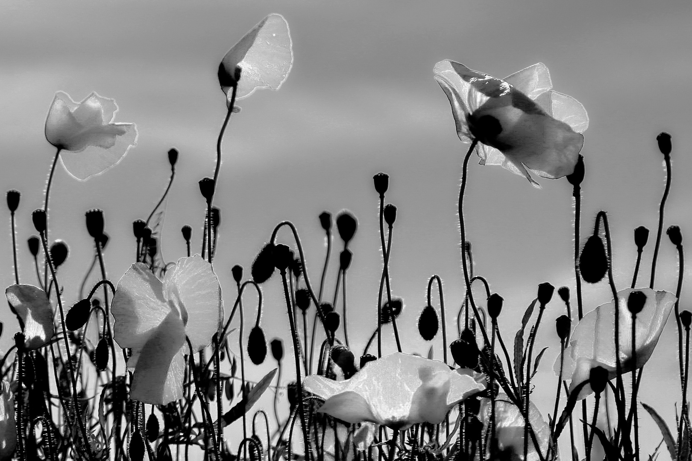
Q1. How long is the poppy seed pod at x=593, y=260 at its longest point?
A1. 20 millimeters

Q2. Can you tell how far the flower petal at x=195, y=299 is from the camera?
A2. 474 millimeters

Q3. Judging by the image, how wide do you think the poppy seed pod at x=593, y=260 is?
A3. 12 millimeters

